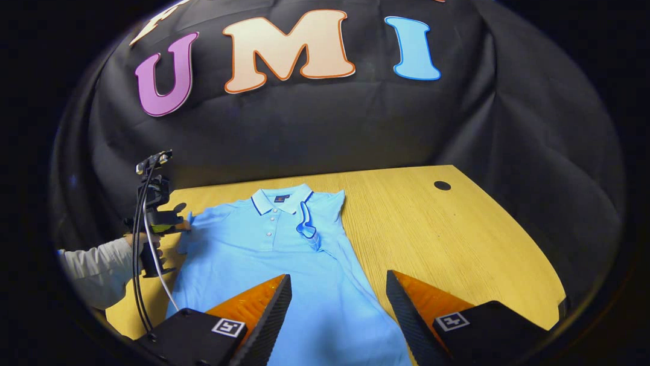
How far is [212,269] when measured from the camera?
0.31 meters

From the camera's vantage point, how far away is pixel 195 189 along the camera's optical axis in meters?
0.62

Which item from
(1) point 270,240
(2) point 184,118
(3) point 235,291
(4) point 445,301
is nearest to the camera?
(4) point 445,301

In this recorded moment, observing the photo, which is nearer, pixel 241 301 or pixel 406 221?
pixel 241 301

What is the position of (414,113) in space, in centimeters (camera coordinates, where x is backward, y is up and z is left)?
(-52.7, 25.6, -27.9)

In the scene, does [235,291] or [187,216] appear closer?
[235,291]

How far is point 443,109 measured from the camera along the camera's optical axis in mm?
522

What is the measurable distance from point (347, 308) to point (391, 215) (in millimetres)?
264

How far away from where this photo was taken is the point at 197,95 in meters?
0.41

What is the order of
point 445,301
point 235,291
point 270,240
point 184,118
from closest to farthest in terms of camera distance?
point 445,301 → point 235,291 → point 270,240 → point 184,118

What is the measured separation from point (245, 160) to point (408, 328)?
0.62m

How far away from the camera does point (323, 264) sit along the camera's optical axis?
32.4cm

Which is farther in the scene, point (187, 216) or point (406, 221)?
point (187, 216)

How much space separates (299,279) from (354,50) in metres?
0.64

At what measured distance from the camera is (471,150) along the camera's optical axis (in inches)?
24.33

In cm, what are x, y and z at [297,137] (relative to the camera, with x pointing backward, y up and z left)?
(-55.3, 15.3, 8.1)

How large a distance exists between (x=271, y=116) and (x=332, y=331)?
573 millimetres

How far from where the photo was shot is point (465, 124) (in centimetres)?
55.8

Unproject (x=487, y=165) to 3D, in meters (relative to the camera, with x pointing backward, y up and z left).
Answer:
(-0.662, 0.108, -0.755)

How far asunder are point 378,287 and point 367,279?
1.03 inches

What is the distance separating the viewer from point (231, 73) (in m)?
0.40

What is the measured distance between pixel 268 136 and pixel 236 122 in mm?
113

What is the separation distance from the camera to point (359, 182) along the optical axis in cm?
57.8
